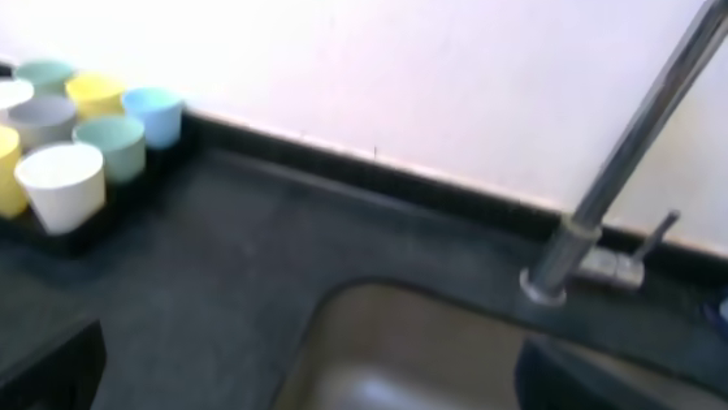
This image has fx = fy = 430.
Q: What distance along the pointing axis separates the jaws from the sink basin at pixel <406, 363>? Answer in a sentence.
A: Ignoring sideways offset, the sink basin at pixel <406, 363> is ahead of the fingertips along the tool axis by 23.6 centimetres.
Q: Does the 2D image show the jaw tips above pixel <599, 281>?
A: No.
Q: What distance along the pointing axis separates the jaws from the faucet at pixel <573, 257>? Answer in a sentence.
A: Ignoring sideways offset, the faucet at pixel <573, 257> is ahead of the fingertips along the tool axis by 27.9 centimetres.
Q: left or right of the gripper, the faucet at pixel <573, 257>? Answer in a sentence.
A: From the hand's current position, the faucet at pixel <573, 257> is to the right.
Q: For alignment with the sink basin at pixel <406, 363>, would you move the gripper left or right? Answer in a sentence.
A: In this image, the sink basin at pixel <406, 363> sits on the gripper's right.
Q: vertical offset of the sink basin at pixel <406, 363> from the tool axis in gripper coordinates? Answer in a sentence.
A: The up/down move of the end effector in its own frame that lines it up with the sink basin at pixel <406, 363> is 28.1 centimetres down.
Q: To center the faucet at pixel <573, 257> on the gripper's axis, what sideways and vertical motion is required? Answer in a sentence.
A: In gripper coordinates, pointing the fingers straight at the faucet at pixel <573, 257> calls for a shift of 25.8 centimetres right and 17.5 centimetres down.
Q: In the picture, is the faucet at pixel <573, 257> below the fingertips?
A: No.
